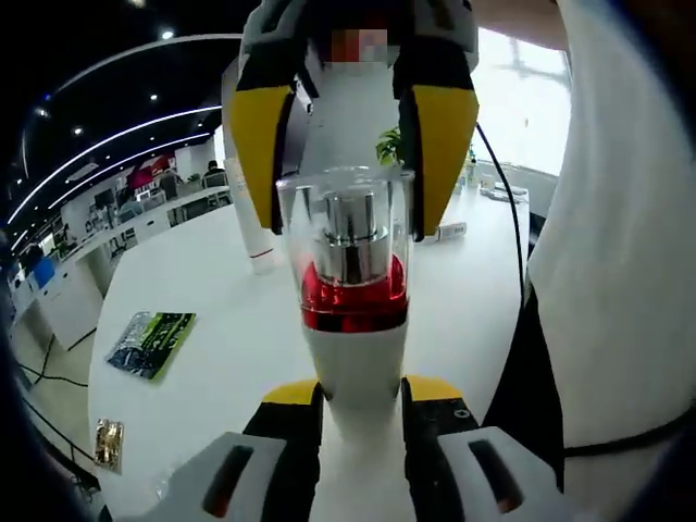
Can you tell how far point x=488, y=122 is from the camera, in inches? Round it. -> ~66 inches.
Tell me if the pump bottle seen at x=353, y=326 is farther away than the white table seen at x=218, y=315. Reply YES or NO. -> NO.
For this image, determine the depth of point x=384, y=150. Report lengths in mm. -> ~1090 millimeters.
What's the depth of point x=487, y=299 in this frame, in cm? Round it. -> ~26 centimeters.
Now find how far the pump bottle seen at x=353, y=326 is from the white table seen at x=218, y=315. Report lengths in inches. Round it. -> ~10 inches.
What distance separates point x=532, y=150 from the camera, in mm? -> ~1517 millimeters.
